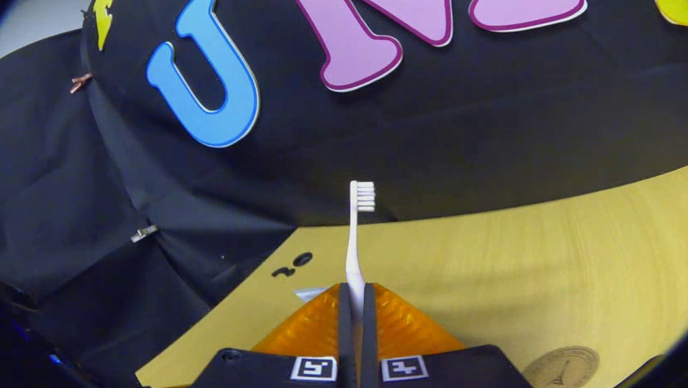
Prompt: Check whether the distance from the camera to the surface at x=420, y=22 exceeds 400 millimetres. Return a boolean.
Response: false

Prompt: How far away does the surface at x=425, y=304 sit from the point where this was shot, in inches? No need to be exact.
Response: 13 inches

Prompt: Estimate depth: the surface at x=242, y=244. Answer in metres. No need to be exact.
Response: 0.74 metres

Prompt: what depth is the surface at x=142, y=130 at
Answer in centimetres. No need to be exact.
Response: 56 centimetres

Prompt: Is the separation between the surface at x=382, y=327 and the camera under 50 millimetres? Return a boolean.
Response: false

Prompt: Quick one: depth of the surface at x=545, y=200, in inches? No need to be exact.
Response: 14 inches

